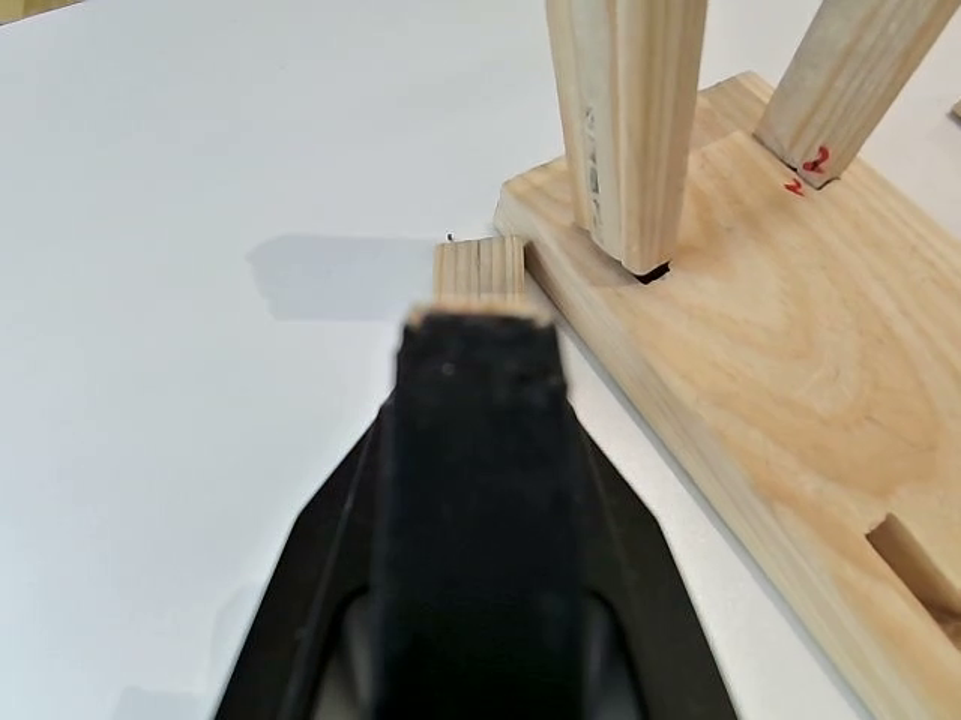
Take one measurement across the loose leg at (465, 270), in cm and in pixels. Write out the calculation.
True size ~ 3.4 cm
Opposite edges: (432, 271), (524, 269)
Size in pixels = sqrt((524 - 432)**2 + (271 - 269)**2) = 92 px
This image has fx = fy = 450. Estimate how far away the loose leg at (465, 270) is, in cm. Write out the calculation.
Depth = focal length * true size / size in pixels = 450 * 3.4 / 92 = 16.6 cm
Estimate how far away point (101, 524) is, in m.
0.159
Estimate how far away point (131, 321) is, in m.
0.189
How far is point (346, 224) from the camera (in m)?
0.208
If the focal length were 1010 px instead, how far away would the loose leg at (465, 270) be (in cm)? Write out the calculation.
Depth = focal length * true size / size in pixels = 1010 * 3.4 / 92 = 37.3 cm
